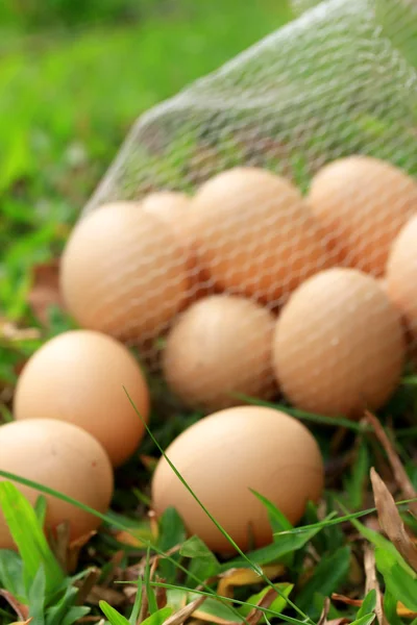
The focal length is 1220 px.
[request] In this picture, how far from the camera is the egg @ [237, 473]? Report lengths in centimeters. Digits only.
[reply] 39.3
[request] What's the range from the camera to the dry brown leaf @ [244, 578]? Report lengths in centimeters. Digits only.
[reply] 38.1
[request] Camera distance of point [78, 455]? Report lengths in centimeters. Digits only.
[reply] 40.0
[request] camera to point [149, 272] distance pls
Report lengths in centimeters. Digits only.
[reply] 48.4
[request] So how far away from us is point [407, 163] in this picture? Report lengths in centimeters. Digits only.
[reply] 52.1
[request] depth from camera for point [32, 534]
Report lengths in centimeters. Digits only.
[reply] 37.7
